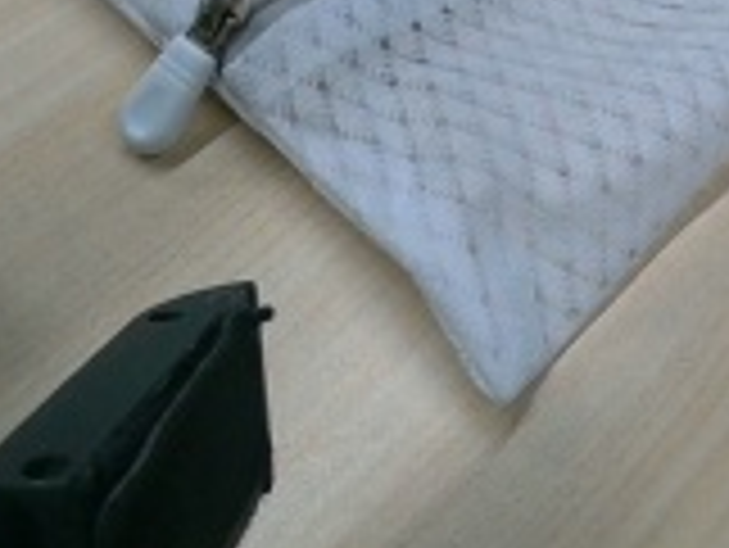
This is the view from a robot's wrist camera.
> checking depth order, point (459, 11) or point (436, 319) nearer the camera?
Point (436, 319)
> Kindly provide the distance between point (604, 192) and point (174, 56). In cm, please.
7.3 cm
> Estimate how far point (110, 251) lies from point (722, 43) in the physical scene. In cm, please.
10.7 cm
